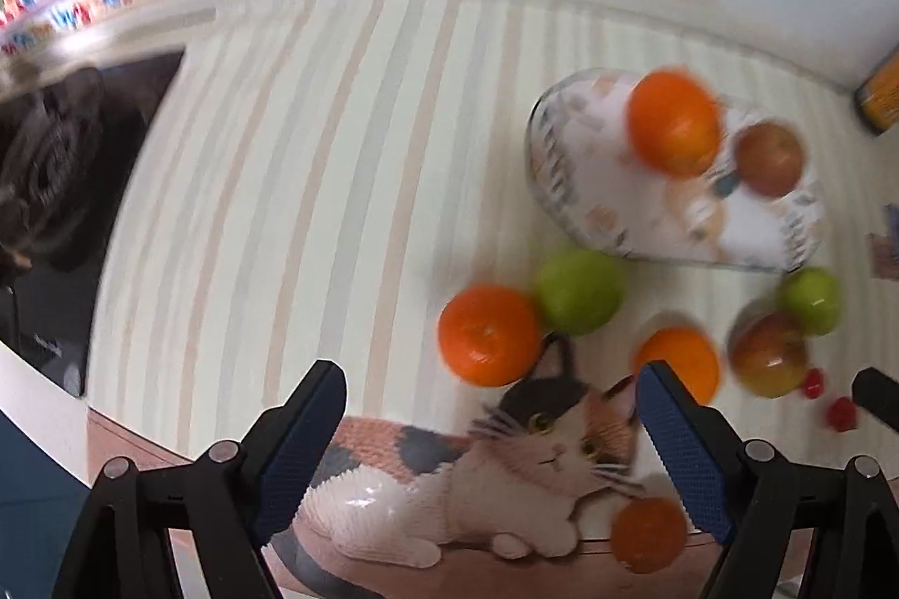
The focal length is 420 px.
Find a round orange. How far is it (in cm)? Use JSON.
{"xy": [487, 331], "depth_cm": 23.4}
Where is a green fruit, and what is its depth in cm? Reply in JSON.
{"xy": [579, 288], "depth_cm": 24.2}
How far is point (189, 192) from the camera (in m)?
0.30
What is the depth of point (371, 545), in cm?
23.4
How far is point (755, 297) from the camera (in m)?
0.29
